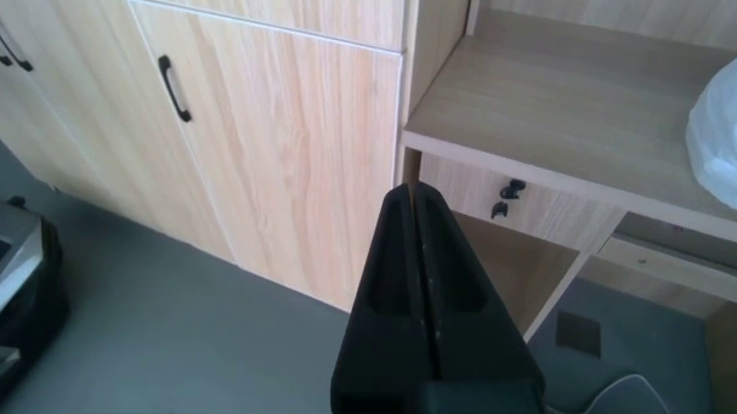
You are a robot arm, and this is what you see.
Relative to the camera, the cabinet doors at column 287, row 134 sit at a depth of 0.65 m.
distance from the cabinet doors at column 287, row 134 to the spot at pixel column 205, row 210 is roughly 0.38 m
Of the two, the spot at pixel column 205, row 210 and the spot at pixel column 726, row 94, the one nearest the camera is the spot at pixel column 726, row 94.
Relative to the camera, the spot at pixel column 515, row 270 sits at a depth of 0.96 m.
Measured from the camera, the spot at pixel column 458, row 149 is 0.55 m away.
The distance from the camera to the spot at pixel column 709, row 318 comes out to 1.05 m.
